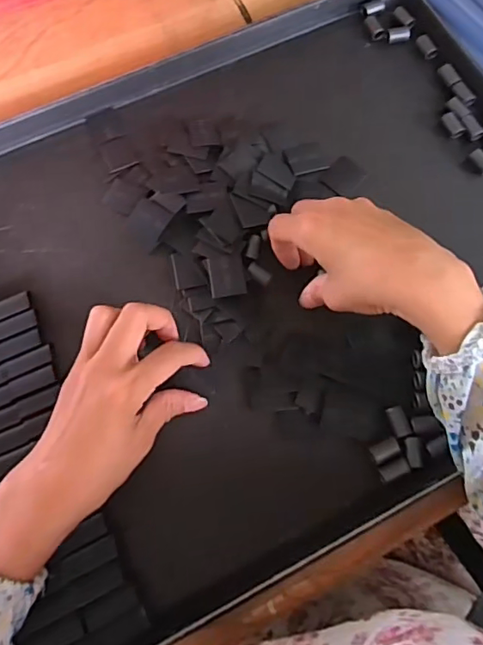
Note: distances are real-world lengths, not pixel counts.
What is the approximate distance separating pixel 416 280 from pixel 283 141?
0.200m

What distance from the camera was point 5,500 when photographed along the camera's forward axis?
32.8 centimetres

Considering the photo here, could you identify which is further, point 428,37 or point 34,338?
point 428,37

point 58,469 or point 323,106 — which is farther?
point 323,106

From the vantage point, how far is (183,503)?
38.0 cm

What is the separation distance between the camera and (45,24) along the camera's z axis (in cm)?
47.5

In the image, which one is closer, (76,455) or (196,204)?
(76,455)

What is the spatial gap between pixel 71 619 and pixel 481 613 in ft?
0.905

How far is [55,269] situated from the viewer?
41.9cm

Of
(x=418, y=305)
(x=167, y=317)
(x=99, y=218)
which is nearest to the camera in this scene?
(x=418, y=305)

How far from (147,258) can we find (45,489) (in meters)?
0.174

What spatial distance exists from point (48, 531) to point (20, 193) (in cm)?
26.0

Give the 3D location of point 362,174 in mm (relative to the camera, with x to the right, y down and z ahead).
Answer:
(103, -130, 430)

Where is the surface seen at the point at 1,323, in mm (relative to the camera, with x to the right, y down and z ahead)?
(-178, -5, 403)

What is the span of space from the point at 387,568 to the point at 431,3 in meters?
0.492

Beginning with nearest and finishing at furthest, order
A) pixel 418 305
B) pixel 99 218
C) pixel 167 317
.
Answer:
pixel 418 305 → pixel 167 317 → pixel 99 218

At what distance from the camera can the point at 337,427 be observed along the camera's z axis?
1.275 ft

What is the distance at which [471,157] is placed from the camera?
424mm

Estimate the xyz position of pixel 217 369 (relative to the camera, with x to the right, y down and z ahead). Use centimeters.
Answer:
(-1.7, 2.7, 39.9)

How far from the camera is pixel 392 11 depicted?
1.482 ft

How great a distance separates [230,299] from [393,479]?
164 millimetres

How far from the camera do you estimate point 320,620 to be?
0.424 metres

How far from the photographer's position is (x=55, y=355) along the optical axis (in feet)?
1.312
